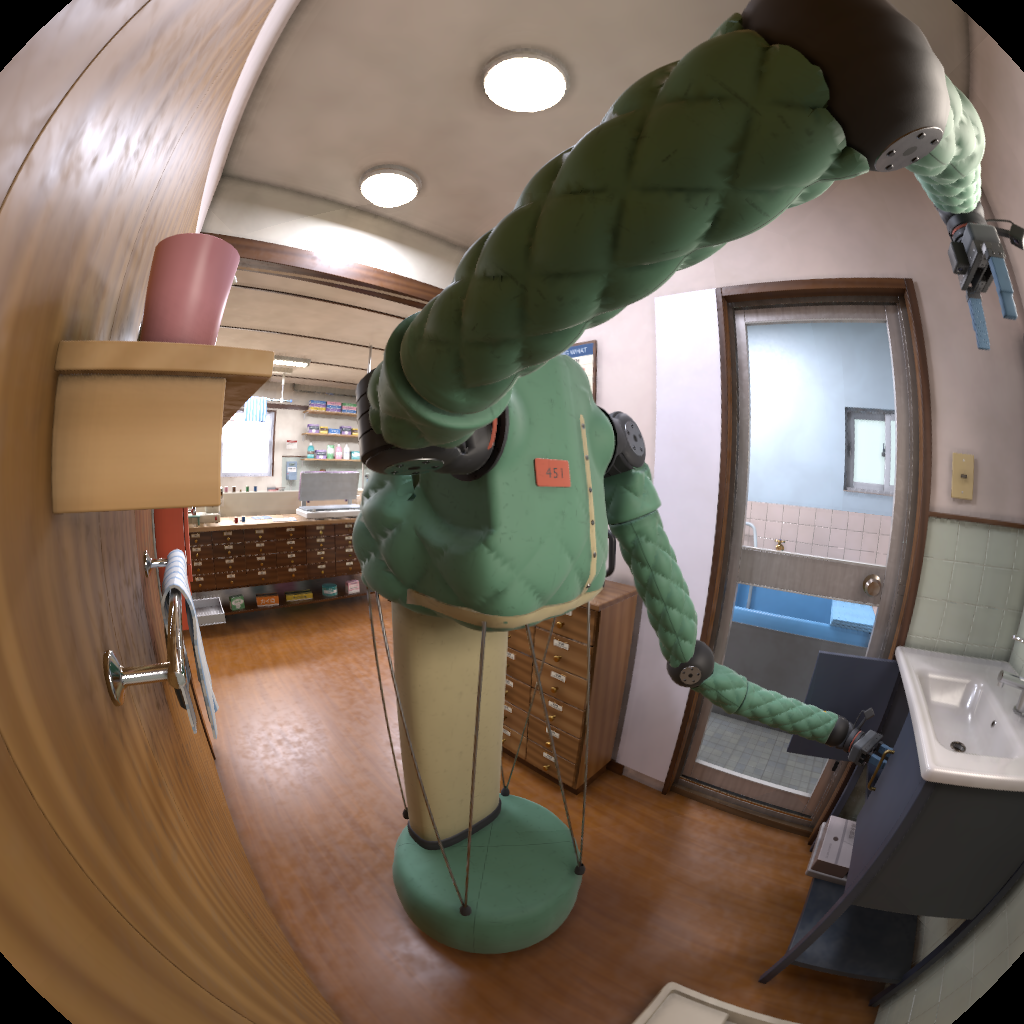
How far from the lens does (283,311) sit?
2.479 metres

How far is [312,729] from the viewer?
154.3 cm

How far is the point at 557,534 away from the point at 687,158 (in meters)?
0.511

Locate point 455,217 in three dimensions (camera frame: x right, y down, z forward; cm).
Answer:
(-26.0, -135.6, 152.1)

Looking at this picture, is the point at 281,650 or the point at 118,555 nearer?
the point at 118,555

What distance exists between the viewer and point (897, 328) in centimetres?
71.8

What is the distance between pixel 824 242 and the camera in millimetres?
786

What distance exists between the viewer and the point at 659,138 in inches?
4.77

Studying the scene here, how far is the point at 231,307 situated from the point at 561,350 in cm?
318.2

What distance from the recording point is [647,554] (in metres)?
0.803

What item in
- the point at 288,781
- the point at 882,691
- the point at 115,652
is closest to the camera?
the point at 115,652

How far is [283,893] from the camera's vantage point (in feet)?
2.193

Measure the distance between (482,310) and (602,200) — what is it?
0.362 feet

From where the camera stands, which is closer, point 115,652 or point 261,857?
point 115,652

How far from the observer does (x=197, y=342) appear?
0.200 meters

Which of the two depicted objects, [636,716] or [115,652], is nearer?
[115,652]

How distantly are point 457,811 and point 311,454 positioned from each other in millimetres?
5318

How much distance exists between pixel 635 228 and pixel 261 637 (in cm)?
307.0

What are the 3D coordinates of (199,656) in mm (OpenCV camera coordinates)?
(-429, 198, 418)

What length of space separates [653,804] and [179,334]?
1.755 meters

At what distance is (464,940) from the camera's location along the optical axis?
1.911ft

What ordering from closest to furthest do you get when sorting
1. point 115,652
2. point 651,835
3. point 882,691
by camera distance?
point 115,652
point 882,691
point 651,835

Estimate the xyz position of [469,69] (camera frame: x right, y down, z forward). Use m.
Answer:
(-0.121, -1.263, 0.658)
